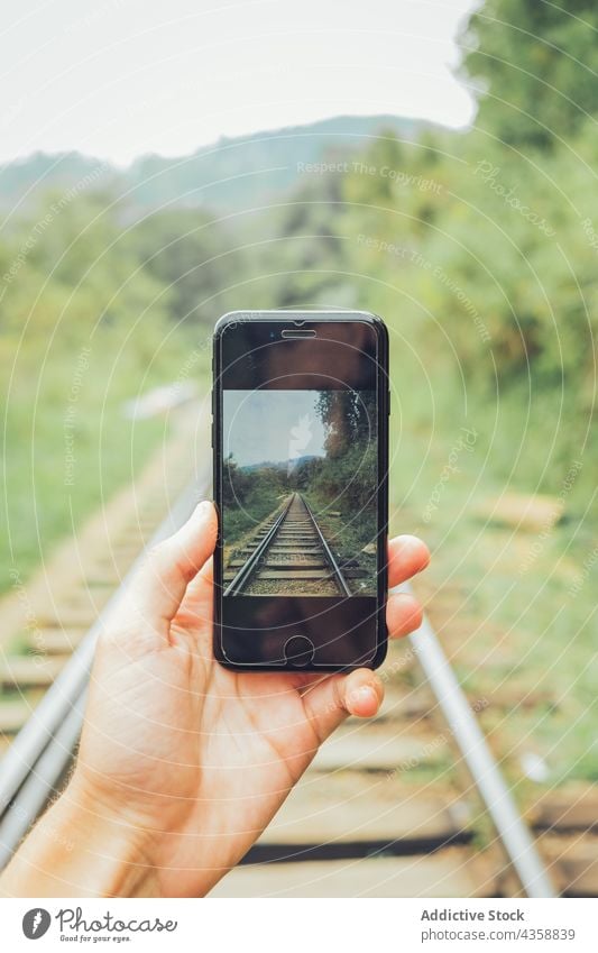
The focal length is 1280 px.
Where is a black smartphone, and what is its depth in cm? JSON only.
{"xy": [300, 489], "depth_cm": 49.1}
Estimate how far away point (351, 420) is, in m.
0.492
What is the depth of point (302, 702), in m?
0.502
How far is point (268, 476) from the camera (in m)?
0.493
